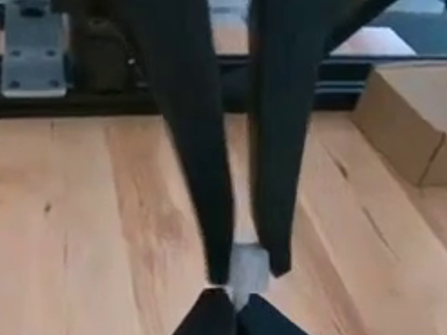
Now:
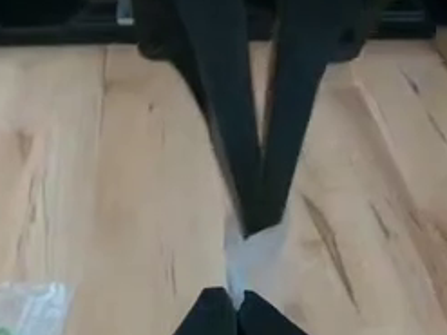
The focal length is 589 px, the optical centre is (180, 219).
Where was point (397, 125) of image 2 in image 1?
[333, 224]
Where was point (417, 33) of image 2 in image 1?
[338, 106]
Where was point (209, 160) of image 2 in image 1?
[124, 282]
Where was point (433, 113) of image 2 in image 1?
[368, 205]
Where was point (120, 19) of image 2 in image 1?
[5, 90]
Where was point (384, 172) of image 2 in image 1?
[328, 289]
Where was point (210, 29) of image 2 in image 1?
moved
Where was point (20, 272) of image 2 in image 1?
out of view
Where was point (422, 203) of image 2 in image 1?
[375, 330]
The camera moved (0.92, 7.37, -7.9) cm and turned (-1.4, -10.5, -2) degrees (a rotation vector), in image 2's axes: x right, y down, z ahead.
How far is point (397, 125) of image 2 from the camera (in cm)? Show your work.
In image 1: (333, 224)
Lens distortion: small
With the camera's turn undone = (333, 224) rotated by (1.4, 10.5, 2) degrees = (455, 217)
Parallax in y = 217 − 125 = 92 px
Pixels from centre = 217 − 219 = -2 px
Depth = (focal length × move down − pixels from centre × move ahead) ÷ parallax = (589 × 7.37 − (-2) × (-7.9)) ÷ 92 = (4340.93 − 15.8) ÷ 92 = 4325.13 ÷ 92 = 47.0 cm
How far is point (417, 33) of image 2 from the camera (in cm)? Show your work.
In image 1: (338, 106)
Lens distortion: small
With the camera's turn undone = (338, 106) rotated by (1.4, 10.5, 2) degrees = (467, 90)
Parallax in y = 90 − 33 = 57 px
Pixels from centre = 90 − 219 = -129 px
Depth = (focal length × move down − pixels from centre × move ahead) ÷ parallax = (589 × 7.37 − (-129) × (-7.9)) ÷ 57 = (4340.93 − 1019.1) ÷ 57 = 3321.83 ÷ 57 = 58.3 cm
